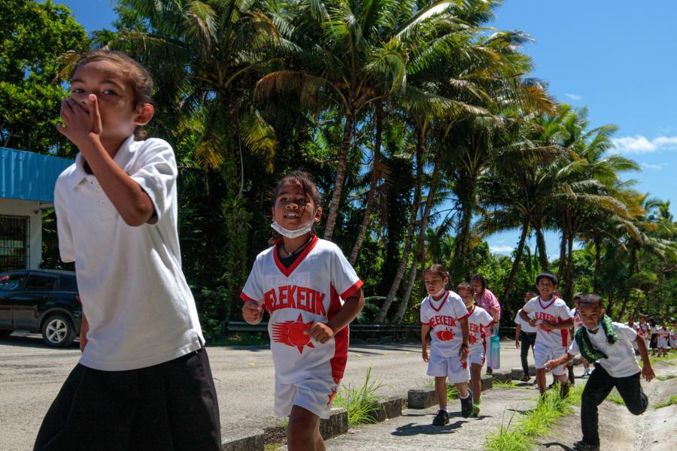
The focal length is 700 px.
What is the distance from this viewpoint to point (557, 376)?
9125 millimetres

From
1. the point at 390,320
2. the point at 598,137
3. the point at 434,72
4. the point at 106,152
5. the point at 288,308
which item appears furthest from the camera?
the point at 598,137

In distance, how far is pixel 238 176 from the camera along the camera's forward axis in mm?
22328

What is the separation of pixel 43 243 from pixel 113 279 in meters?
27.2

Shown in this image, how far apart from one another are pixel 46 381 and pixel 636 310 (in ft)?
208

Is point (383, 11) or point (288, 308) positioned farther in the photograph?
point (383, 11)

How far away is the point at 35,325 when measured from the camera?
530 inches

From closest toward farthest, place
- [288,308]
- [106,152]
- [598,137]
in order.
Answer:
[106,152], [288,308], [598,137]

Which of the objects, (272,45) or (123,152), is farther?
(272,45)

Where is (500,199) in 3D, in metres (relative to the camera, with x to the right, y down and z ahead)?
(8.01, -1.28, 34.59)

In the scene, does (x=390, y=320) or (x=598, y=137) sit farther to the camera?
(x=598, y=137)

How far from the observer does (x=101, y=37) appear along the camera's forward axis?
19.3 m

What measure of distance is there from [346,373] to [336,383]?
313 inches

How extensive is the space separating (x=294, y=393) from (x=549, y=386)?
7.61 metres

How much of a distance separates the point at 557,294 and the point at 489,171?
74.3 feet

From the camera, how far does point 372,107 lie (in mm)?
23219

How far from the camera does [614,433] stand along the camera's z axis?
820 cm

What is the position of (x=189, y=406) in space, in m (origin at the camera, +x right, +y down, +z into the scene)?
(-0.46, 0.56, 2.17)

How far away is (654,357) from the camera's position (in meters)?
33.2

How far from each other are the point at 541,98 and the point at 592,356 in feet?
60.9

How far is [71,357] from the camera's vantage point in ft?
39.1

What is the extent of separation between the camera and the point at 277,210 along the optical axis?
4102 mm

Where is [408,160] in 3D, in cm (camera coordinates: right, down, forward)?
(278, -260, 2802)
